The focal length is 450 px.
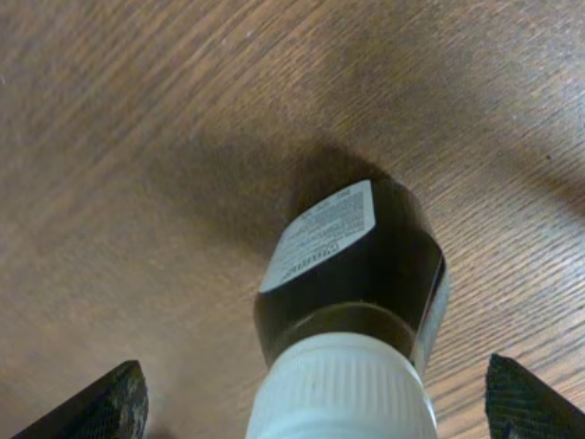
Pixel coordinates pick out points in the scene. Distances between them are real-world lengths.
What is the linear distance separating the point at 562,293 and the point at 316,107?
0.376 ft

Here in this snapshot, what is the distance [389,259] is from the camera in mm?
99

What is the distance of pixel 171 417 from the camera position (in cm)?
21.0

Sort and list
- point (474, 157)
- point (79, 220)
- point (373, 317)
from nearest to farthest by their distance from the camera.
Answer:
point (373, 317), point (474, 157), point (79, 220)

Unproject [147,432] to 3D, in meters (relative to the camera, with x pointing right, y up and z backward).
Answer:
(-0.069, -0.102, -0.215)

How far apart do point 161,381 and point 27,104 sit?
0.127m

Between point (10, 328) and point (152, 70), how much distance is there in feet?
0.450

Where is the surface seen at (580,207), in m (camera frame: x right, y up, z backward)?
(0.100, 0.004, -0.155)

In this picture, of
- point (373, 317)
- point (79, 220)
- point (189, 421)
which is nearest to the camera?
point (373, 317)

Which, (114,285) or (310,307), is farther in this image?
(114,285)

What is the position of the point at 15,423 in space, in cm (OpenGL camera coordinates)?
(-13.8, -10.2, -22.5)

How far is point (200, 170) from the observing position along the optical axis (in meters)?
0.167

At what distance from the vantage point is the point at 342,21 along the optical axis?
0.474ft

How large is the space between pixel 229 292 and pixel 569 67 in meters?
0.144

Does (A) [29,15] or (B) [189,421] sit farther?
(B) [189,421]

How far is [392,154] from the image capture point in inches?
6.17

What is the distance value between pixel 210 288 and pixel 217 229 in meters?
0.026

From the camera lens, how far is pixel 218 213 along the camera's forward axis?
0.172 metres

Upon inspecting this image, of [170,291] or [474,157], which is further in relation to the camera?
[170,291]

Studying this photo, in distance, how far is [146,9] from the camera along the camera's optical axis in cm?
15.1

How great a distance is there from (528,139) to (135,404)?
141 mm

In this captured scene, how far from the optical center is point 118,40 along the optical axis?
6.12 inches

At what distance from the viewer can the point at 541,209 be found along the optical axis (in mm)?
157
